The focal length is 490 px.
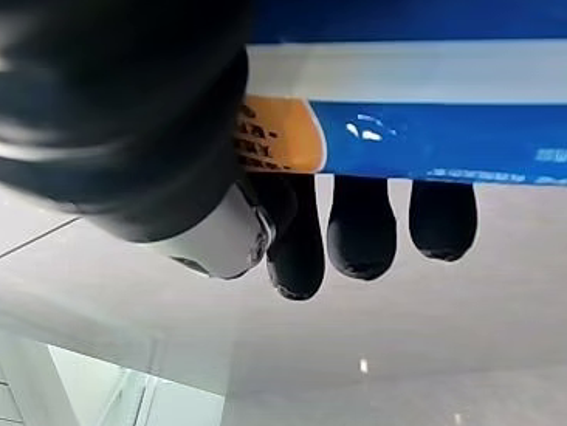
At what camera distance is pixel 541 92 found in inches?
2.62

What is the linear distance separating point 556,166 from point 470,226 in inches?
2.45

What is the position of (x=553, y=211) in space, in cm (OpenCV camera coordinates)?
(38.5, -0.3, 67.1)

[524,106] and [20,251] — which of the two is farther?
[20,251]

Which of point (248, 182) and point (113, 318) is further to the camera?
point (113, 318)

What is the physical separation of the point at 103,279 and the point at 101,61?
1.03 meters

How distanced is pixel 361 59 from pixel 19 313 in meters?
1.38

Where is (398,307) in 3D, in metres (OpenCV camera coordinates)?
(0.244, 0.199, 1.007)

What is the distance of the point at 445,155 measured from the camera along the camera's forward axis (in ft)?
0.27

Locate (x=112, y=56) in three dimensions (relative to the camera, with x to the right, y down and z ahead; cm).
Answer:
(-1.8, -1.7, 5.5)

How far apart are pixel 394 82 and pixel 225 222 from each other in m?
0.04

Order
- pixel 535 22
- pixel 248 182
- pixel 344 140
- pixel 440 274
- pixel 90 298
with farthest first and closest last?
pixel 90 298, pixel 440 274, pixel 248 182, pixel 344 140, pixel 535 22

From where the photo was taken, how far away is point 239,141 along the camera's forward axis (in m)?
0.10

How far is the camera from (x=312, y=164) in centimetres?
9.6

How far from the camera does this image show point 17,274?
3.448 ft

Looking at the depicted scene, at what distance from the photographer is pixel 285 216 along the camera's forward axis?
0.415 ft

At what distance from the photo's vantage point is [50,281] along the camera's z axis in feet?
3.46

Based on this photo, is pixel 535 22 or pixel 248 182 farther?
pixel 248 182

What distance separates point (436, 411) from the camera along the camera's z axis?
1.32 metres

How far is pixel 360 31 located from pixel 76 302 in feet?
3.92

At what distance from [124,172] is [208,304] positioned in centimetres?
103.1

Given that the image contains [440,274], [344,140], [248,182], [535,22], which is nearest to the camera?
[535,22]

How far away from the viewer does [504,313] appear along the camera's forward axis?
0.98 m
